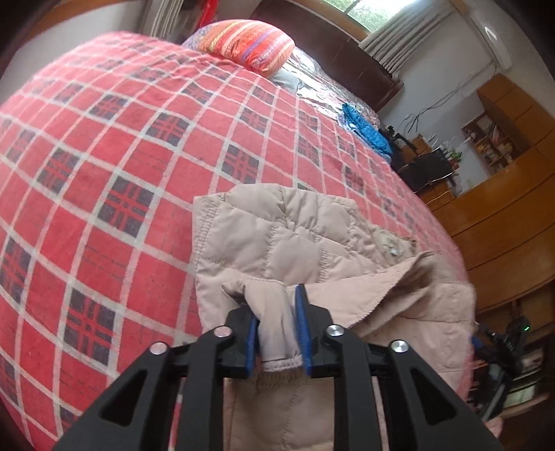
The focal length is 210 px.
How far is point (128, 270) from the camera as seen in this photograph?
4.85 inches

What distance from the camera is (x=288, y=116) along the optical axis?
30.9 centimetres

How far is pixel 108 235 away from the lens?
4.81 inches

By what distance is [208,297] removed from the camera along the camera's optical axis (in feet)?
0.386

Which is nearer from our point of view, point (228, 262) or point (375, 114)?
point (228, 262)

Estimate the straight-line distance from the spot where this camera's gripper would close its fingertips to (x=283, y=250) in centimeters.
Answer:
4.0

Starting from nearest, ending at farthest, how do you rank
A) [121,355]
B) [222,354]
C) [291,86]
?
[222,354], [121,355], [291,86]

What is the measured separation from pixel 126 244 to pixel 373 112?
2468 mm

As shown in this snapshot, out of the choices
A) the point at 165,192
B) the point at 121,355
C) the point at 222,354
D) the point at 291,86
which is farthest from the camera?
the point at 291,86

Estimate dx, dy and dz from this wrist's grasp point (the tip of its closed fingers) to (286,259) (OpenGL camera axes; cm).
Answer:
(0.7, 1.6, -3.1)

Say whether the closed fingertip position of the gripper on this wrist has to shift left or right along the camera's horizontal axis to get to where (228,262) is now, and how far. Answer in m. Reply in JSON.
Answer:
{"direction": "left", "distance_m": 0.032}

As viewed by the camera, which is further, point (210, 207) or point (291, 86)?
point (291, 86)

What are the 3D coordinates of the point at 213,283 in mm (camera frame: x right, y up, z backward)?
(-39, -29, -122)

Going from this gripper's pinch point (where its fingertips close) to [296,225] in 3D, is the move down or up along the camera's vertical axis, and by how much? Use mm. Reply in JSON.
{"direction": "up", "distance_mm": 44}

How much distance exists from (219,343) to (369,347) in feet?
0.186

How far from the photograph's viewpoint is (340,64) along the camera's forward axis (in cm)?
158.9

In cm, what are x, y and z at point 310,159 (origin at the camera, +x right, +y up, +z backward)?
(4.6, 10.7, -28.2)

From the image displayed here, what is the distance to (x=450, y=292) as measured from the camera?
0.160 meters

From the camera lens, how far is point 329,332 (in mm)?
75

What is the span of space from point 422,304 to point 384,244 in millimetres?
138

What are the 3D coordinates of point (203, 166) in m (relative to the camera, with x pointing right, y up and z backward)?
(-0.071, 0.067, -0.190)

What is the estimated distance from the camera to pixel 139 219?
0.459 ft

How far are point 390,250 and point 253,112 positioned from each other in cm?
28.8

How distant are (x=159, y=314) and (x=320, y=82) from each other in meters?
1.925

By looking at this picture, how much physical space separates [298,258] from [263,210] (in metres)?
0.049

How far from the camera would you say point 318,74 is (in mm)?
1491

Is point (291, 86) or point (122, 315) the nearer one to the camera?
point (122, 315)
